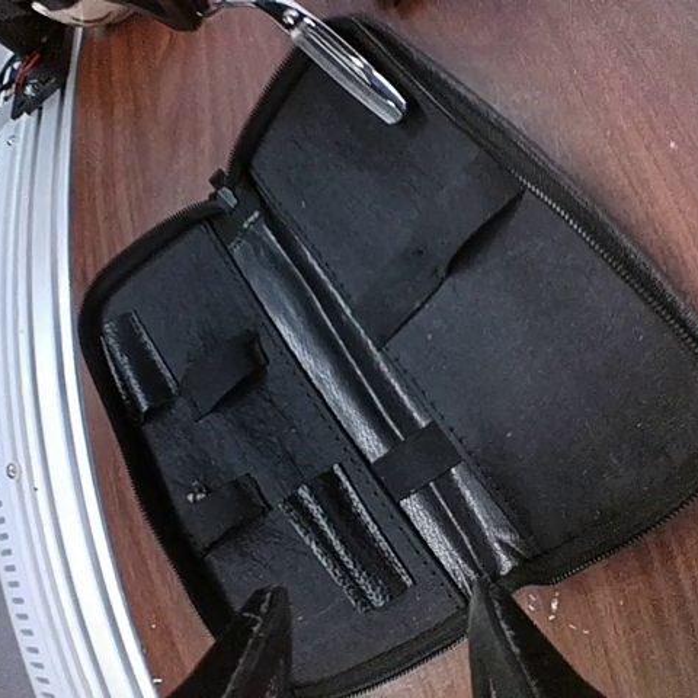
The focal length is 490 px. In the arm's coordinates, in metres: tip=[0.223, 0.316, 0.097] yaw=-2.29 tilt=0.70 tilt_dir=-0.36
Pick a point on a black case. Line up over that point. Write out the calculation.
Black case: pixel (394, 377)
Spot straight below the gripper: (440, 547)
Offset right in the picture: about -0.016 m
Offset up in the picture: about 0.062 m
Picture right, in the arm's axes = (cos(yaw), sin(yaw)) = (cos(-2.29), sin(-2.29)) = (-0.659, -0.752)
Picture up, in the arm's axes = (-sin(yaw), cos(yaw)) = (0.752, -0.659)
Move = offset right * picture right + offset up * picture up = -0.016 * (-0.659, -0.752) + 0.062 * (0.752, -0.659) = (0.057, -0.029) m
Target = tip + move = (0.223, 0.316) + (0.057, -0.029) = (0.280, 0.287) m
Length of the move = sqrt(0.057^2 + (-0.029)^2) = 0.064 m
Lined up before the move (within 0.02 m)? 0.064 >= 0.02, so no
